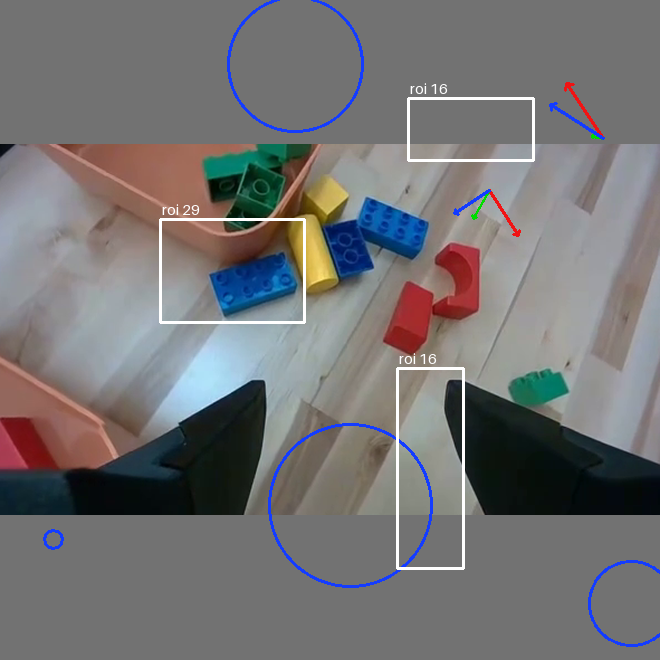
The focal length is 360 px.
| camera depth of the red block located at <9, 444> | 0.221 m |
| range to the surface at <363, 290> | 0.330 m |
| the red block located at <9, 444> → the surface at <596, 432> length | 0.469 m |
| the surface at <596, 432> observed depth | 0.340 m |
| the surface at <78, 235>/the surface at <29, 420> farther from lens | the surface at <78, 235> |
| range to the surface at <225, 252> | 0.276 m |
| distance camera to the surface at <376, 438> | 0.299 m |
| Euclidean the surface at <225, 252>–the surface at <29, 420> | 0.182 m |
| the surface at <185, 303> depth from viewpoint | 0.296 m |
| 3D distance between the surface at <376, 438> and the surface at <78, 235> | 0.297 m |
